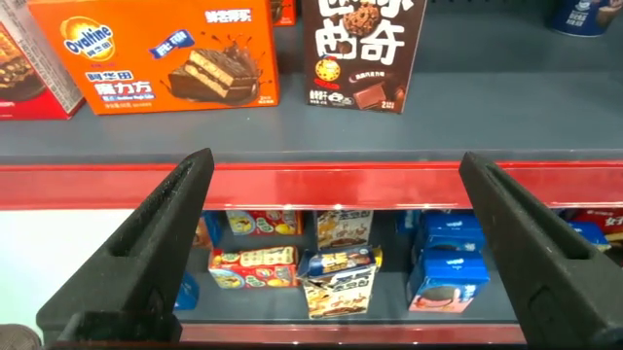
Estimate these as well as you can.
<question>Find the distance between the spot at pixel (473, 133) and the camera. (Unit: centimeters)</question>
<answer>27.6 cm, roughly.</answer>
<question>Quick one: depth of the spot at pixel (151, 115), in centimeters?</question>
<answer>Looks like 30.1 cm.</answer>
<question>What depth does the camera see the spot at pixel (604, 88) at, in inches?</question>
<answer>12.7 in, roughly.</answer>
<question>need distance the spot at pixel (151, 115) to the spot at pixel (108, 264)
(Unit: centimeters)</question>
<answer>It's about 26.1 cm.</answer>
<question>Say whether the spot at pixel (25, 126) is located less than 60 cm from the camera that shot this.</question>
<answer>Yes</answer>
